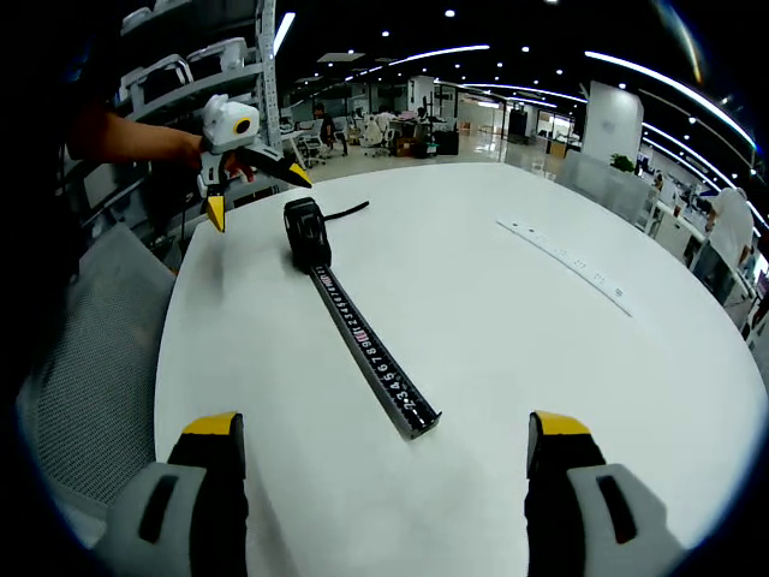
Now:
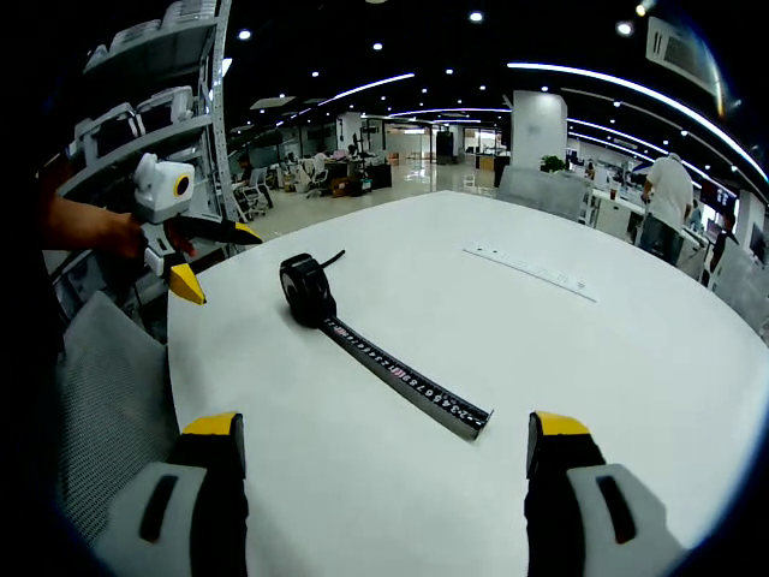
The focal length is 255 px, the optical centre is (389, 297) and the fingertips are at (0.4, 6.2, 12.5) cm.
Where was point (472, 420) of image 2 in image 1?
[416, 416]
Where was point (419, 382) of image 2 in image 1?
[378, 353]
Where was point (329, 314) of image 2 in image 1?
[323, 262]
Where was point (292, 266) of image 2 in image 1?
[292, 208]
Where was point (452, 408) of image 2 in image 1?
[400, 393]
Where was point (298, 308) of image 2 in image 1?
[295, 251]
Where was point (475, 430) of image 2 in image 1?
[413, 429]
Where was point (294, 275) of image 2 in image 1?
[292, 217]
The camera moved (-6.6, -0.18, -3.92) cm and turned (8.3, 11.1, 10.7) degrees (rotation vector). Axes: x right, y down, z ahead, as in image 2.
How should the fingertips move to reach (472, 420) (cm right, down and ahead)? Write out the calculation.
Same point in image 1: (416, 416)
Lens distortion: too large to triangulate
Estimated depth ≈ 19.2 cm
Right of the camera ≈ 7.2 cm
Down from the camera ≈ 10.6 cm
Offset = (right, down, depth) − fingertips = (7.2, 10.6, 19.2) − (0.4, 6.2, 12.5) = (6.8, 4.4, 6.7) cm
Between the fingers? no
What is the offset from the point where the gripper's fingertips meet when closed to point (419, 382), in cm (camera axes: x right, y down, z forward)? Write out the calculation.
Same point in image 1: (378, 353)
Lens distortion: small
Without the rotation = (378, 353) rotated by (-8.3, -11.1, -10.7) degrees = (341, 401)
Parallax in x = 341 − 419 = -78 px
Pixels from centre = 341 − 389 = -48 px
Depth = (focal length × move right − pixels from centre × move ahead) ÷ parallax = (255 × (-6.6) − (-48) × (-3.92)) ÷ (-78) = (-1683 − 188.16) ÷ (-78) = -1871.16 ÷ (-78) = 24.0 cm
Right of the camera ≈ 3.0 cm
Down from the camera ≈ 8.4 cm
Offset = (right, down, depth) − fingertips = (3.0, 8.4, 24.0) − (0.4, 6.2, 12.5) = (2.6, 2.2, 11.5) cm
Between the fingers? no
